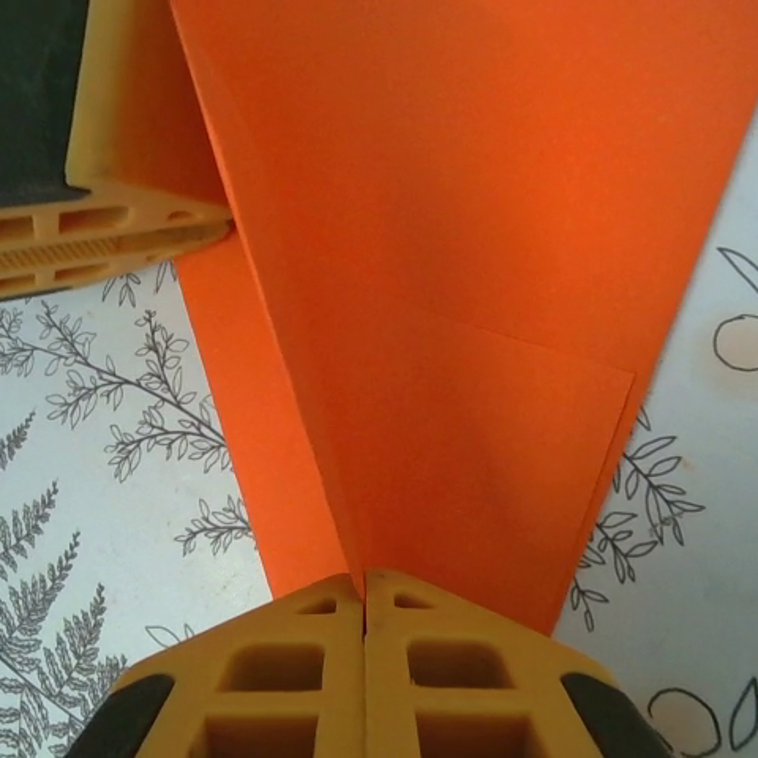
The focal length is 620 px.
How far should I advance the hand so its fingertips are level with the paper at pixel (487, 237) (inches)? 1.2in
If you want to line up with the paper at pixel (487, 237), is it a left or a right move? right
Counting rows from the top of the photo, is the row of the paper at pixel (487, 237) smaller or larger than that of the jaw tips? smaller
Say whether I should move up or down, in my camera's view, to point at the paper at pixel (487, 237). up
